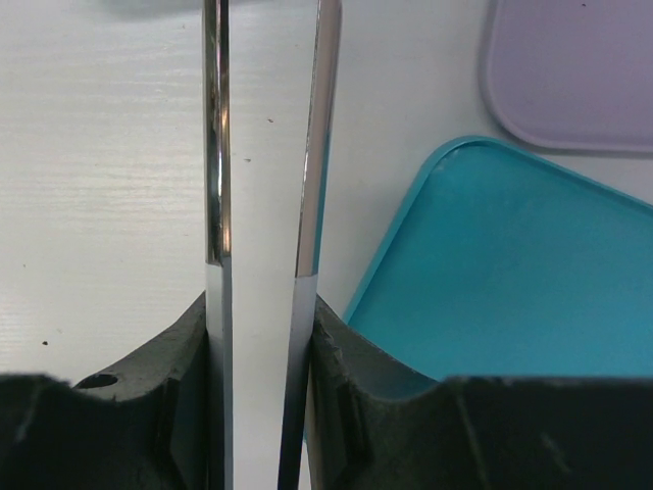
[INFO] remaining stroke from the fingertips to the purple tray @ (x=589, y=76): 9 centimetres
[INFO] the purple tray horizontal offset from tool tip: 14 centimetres to the right
